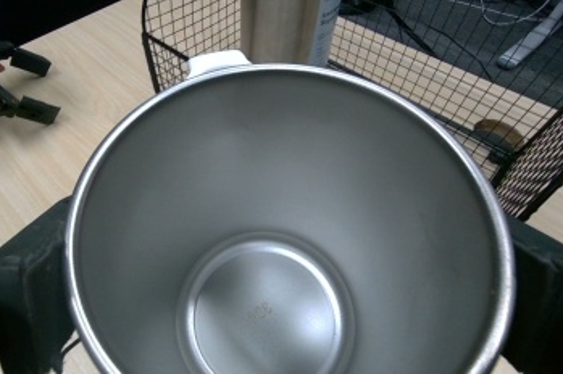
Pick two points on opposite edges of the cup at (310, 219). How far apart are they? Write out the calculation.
Actual span ≈ 8.3 cm
Endpoints: (68, 219), (505, 219)
Span in the image = 505 - 68 = 437 px
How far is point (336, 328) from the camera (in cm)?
9.8
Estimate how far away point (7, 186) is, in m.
0.355
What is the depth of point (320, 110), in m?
0.089
